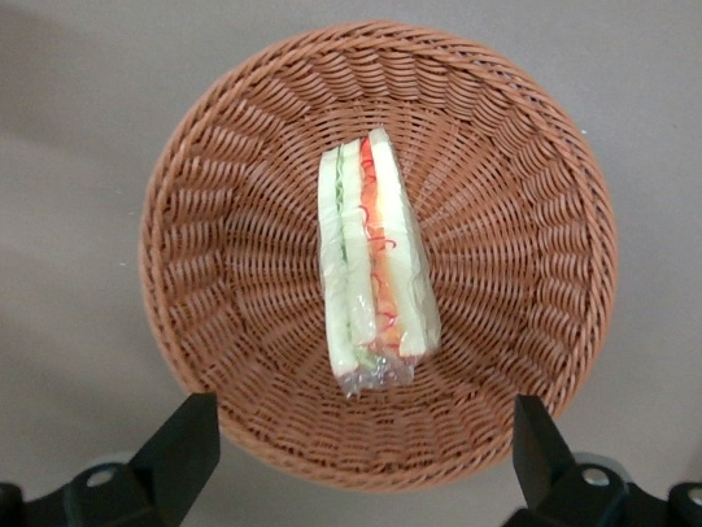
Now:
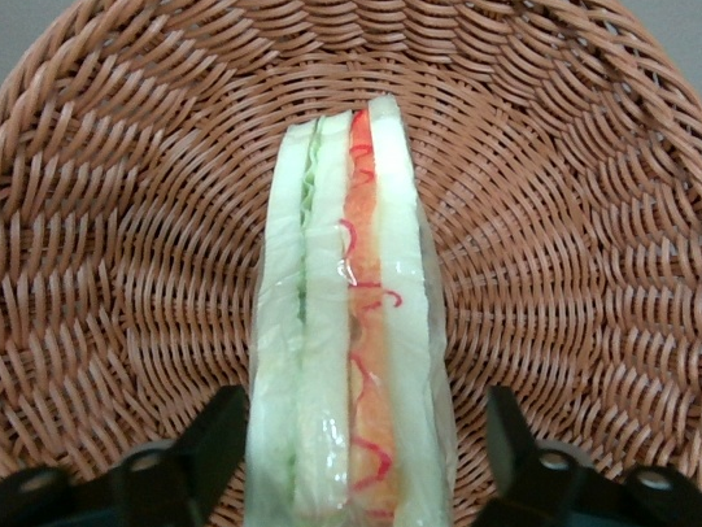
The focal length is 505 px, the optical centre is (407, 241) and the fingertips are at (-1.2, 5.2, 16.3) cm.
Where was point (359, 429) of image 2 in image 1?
[379, 307]
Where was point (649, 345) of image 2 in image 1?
[564, 263]
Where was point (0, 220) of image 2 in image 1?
[166, 229]
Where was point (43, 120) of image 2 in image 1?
[184, 168]
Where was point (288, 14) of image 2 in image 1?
[315, 86]
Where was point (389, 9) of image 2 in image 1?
[375, 75]
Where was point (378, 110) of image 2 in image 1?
[375, 138]
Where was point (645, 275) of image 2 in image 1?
[555, 219]
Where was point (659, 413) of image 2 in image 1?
[572, 303]
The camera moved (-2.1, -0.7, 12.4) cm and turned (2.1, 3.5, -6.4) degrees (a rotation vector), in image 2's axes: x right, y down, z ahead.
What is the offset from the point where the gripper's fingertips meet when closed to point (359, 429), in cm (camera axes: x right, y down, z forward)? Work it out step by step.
Match in image 1: (379, 307)
Lens distortion: small
With the camera's turn undone = (379, 307) rotated by (-2.1, -3.5, 6.4) degrees = (339, 321)
Shift in y = 321 - 429 = -108 px
Pixels from centre = 321 - 241 = 80 px
Depth = (focal length * move down - pixels from centre * move ahead) / shift = (505 * (-0.7) - 80 * 12.4) / (-108) = (-353.5 - 992) / (-108) = -1345.5 / (-108) = 12.5 cm
Right of the camera = (x - centre x) * depth / focal length = (359 - 407) * 12.5 / 505 = -1.2 cm
Down from the camera = (y - centre y) * depth / focal length = (429 - 241) * 12.5 / 505 = 4.7 cm
From the fingertips = (right, down, depth) - fingertips = (-1.2, 4.7, 12.5) - (-1.2, 5.2, 16.3) = (0.0, -0.5, -3.8) cm
Between the fingers? maybe
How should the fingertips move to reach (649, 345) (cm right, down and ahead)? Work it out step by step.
Match in image 1: (564, 263)
Lens distortion: small
With the camera's turn undone = (564, 263) rotated by (-2.1, -3.5, 6.4) degrees = (527, 296)
Shift in x = 527 - 649 = -122 px
Pixels from centre = 527 - 407 = 120 px
Depth = (focal length * move right - pixels from centre * move ahead) / shift = (505 * (-2.1) - 120 * 12.4) / (-122) = (-1060.5 - 1488) / (-122) = -2548.5 / (-122) = 20.9 cm
Right of the camera = (x - centre x) * depth / focal length = (649 - 407) * 20.9 / 505 = 10.0 cm
Down from the camera = (y - centre y) * depth / focal length = (345 - 241) * 20.9 / 505 = 4.3 cm
From the fingertips = (right, down, depth) - fingertips = (10.0, 4.3, 20.9) - (-1.2, 5.2, 16.3) = (11.2, -0.9, 4.6) cm
Between the fingers? no
